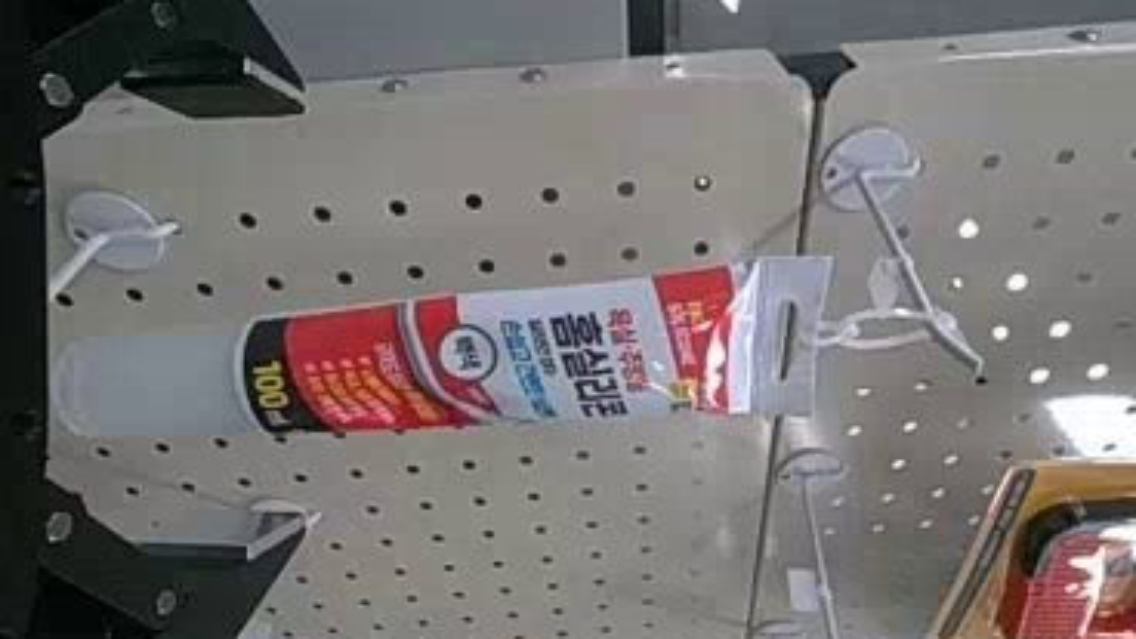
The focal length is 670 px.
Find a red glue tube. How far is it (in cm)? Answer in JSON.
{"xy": [652, 347], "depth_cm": 17.2}
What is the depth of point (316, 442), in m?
0.325
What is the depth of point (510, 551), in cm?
38.5
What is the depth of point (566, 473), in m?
0.348
